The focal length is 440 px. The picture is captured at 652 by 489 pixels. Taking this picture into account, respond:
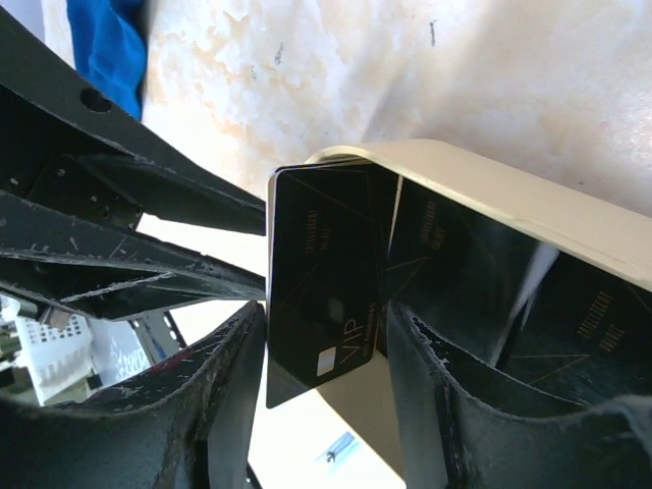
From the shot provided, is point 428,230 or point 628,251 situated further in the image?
point 428,230

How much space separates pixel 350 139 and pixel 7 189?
12.6cm

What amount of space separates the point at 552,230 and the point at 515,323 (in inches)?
2.56

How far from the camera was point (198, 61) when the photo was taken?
0.912 feet

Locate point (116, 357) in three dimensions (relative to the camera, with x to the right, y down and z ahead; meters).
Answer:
(-0.333, 0.179, 0.706)

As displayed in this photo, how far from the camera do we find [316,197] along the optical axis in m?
0.133

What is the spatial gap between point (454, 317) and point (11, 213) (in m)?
0.142

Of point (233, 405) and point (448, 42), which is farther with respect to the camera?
point (448, 42)

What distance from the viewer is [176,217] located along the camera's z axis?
7.21 inches

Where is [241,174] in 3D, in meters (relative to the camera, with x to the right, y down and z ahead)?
(-0.051, -0.042, 0.268)

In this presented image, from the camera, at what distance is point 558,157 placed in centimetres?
12.3

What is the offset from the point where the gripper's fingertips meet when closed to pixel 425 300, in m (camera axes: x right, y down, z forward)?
(0.036, -0.001, 0.012)

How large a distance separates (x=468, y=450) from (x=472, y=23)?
12.3 centimetres

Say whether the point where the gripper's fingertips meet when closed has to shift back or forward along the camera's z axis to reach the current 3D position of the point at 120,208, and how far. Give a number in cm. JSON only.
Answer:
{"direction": "forward", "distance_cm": 4.1}

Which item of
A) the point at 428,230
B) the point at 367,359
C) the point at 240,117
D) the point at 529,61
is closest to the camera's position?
the point at 529,61

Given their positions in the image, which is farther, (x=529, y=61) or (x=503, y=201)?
(x=529, y=61)

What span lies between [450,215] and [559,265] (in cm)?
3.7

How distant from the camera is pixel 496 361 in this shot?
0.145 meters

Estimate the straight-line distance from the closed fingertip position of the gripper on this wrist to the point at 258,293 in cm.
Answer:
2.6

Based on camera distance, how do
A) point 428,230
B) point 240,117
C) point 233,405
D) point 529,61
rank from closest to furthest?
point 233,405 < point 529,61 < point 428,230 < point 240,117

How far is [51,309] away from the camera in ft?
0.580

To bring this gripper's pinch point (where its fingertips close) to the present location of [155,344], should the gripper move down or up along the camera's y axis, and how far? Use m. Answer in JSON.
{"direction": "down", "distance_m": 0.093}

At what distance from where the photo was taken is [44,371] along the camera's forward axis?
2.581ft

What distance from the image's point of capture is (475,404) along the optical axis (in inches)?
2.54

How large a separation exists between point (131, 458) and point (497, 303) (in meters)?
0.119

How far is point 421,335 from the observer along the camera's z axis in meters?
0.107

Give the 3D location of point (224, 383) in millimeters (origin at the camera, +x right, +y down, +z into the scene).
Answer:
(-21, 28, 90)
